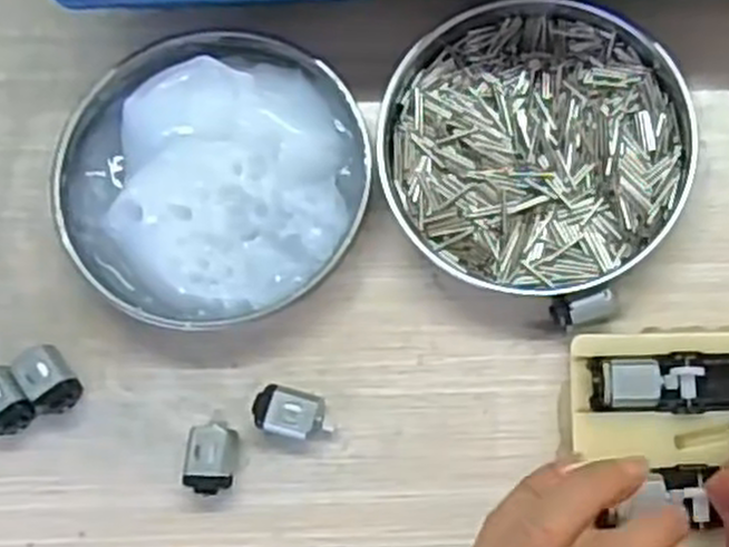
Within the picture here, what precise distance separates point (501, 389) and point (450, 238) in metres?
0.069

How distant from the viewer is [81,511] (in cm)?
39.9

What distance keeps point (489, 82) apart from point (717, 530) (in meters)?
0.216

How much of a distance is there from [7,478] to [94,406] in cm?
4.7

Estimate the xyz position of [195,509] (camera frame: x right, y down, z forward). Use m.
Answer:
(-0.066, 0.099, 0.384)

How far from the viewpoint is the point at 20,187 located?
0.433 m

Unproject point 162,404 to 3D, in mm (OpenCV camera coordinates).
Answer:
(-82, 56, 398)

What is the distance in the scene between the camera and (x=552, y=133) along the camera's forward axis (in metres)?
0.384

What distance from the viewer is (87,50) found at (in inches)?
17.41

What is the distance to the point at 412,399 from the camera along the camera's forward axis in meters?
0.378

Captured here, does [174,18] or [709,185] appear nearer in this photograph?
[709,185]

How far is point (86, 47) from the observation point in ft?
1.452

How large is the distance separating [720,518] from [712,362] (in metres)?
0.063

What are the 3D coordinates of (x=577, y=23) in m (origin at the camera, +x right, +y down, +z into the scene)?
(0.099, -0.115, 0.388)

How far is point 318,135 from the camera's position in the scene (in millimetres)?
394

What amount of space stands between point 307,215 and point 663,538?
0.199 m

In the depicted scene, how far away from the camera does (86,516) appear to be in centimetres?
39.8

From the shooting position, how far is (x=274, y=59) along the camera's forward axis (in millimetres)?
411

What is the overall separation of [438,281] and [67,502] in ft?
0.599
